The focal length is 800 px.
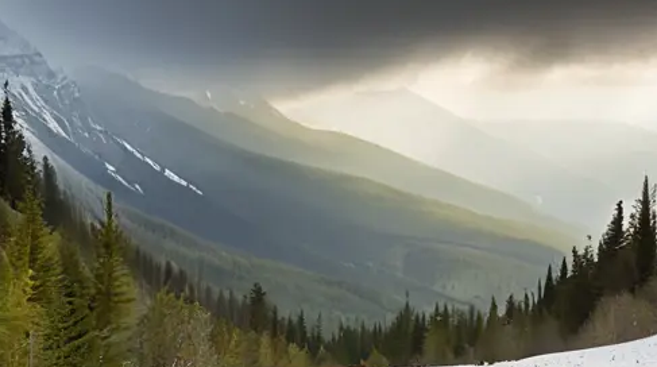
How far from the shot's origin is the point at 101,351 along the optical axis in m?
56.0

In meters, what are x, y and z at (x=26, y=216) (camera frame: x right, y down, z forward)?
(-20.81, 2.28, 54.10)

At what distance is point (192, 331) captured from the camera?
76.8m

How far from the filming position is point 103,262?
56.3 m

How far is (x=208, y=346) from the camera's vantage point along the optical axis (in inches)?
3105

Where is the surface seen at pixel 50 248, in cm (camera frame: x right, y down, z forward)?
(-1870, 440, 5295)

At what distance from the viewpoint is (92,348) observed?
182 feet

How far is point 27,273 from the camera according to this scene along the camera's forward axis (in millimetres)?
46563

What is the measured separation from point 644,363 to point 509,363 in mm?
9403

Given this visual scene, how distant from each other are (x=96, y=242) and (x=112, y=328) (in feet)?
20.7

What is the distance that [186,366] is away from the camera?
72.5 metres

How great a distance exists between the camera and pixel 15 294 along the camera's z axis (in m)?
45.7

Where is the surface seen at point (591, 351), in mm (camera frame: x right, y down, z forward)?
(19011, 12153, 59015)

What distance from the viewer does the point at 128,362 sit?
63.6 m
